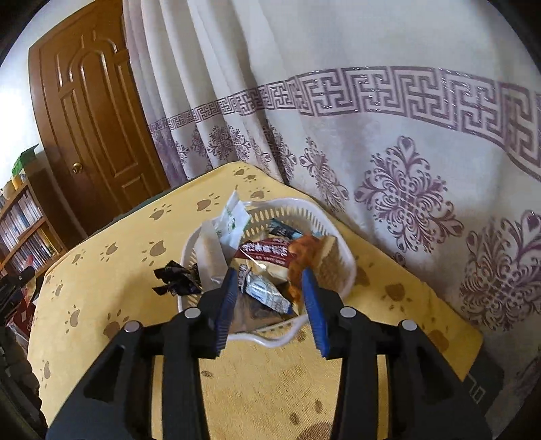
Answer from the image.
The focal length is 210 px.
The black wrapper at x=175, y=278 and the white plastic basket at x=342, y=270: distance?
Answer: Looks like 146 mm.
Give me the range from the camera to the black wrapper at x=175, y=278.
Answer: 155 mm or so.
camera to the dark red packet at x=267, y=252 distance pls
Answer: Estimated at 178 mm.
Please tell me whether the white plastic basket at x=342, y=270 or the spot at x=108, y=211 is farther from the camera.
Answer: My answer is the spot at x=108, y=211.
Please report the distance between the lens and the spot at x=329, y=141.
Answer: Estimated at 208 mm.
